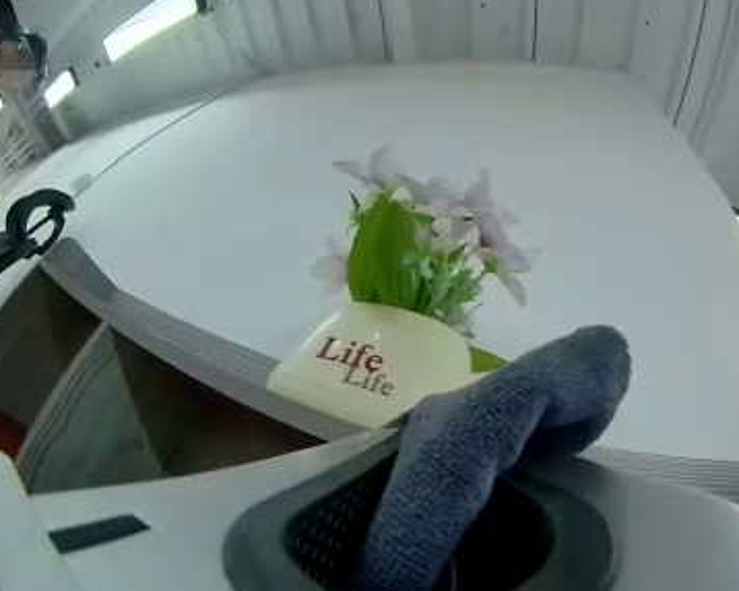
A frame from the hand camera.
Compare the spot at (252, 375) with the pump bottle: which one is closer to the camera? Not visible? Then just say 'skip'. skip
Camera distance of the flower pot? Not visible? Then just say 'skip'. approx. 165 millimetres
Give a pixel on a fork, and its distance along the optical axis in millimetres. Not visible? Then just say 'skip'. skip
